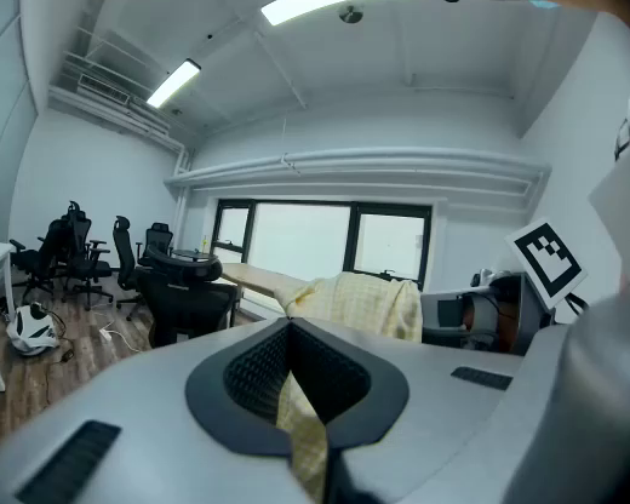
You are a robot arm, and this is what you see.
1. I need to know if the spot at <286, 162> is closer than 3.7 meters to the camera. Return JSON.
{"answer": true}
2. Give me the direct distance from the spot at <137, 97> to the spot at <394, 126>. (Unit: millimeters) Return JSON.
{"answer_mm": 4468}
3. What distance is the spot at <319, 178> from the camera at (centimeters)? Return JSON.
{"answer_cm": 242.6}
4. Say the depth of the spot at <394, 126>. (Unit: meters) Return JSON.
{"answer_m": 2.015}
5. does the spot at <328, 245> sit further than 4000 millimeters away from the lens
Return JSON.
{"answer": false}
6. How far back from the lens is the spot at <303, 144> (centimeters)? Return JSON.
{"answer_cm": 246.4}
